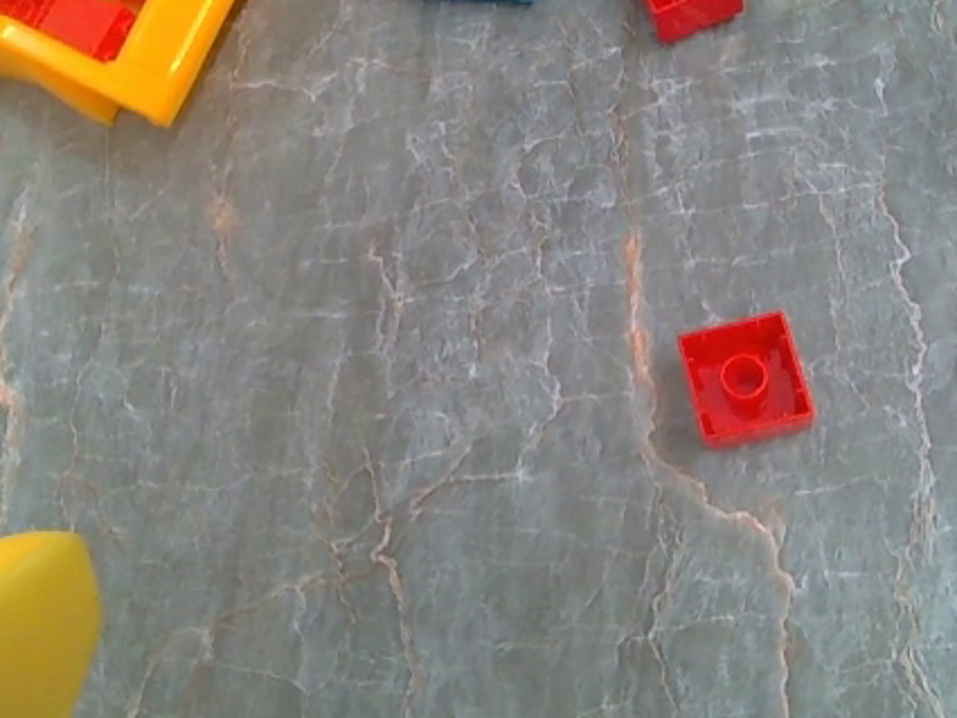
[request] Is your hand currently to the right of the small red lego at (746, 377)?
[reply] No.
[request] Hey, if I nudge the gripper 90 millimetres forward, are the fingertips going to end up short of the small red lego at (746, 377)?
[reply] Yes.
